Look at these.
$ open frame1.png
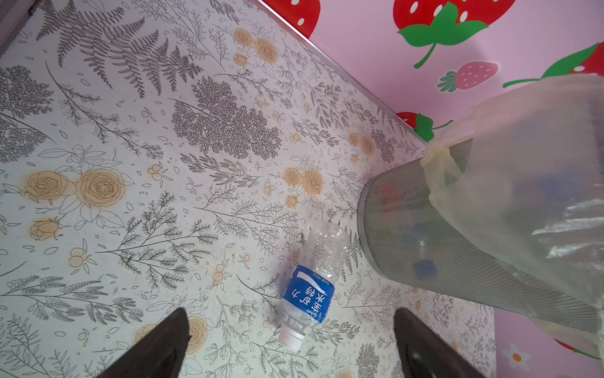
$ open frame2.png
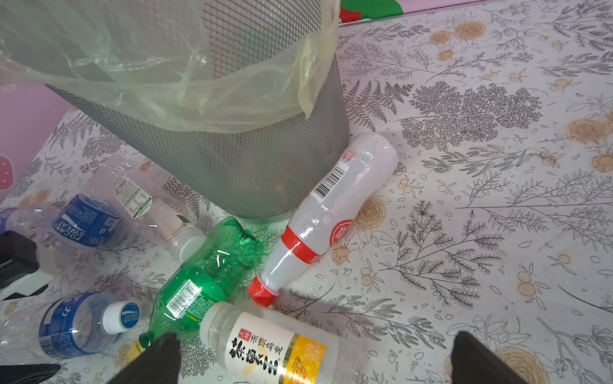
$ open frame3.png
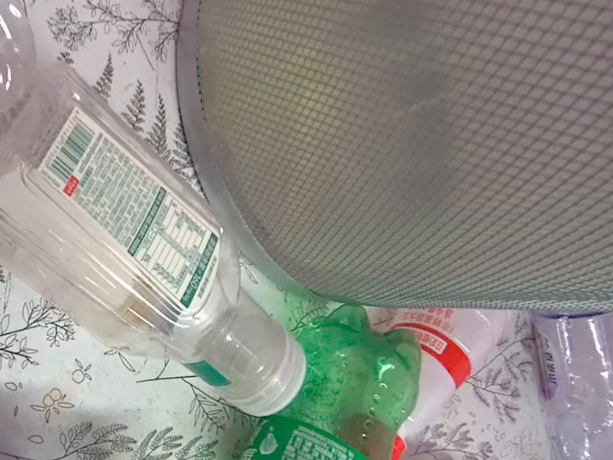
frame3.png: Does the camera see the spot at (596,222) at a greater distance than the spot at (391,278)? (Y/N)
N.
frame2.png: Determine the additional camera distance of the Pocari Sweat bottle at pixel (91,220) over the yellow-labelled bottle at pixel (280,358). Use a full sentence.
The Pocari Sweat bottle at pixel (91,220) is farther from the camera than the yellow-labelled bottle at pixel (280,358) by 170 mm.
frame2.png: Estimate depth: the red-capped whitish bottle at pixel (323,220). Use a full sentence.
Relative to the camera, the red-capped whitish bottle at pixel (323,220) sits at a depth of 281 mm.
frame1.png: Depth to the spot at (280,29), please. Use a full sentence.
The camera sees the spot at (280,29) at a depth of 378 mm.
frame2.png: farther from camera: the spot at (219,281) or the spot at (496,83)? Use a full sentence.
Checking the spot at (219,281) against the spot at (496,83), the farther from the camera turns out to be the spot at (496,83).
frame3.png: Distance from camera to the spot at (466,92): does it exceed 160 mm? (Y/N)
Y.
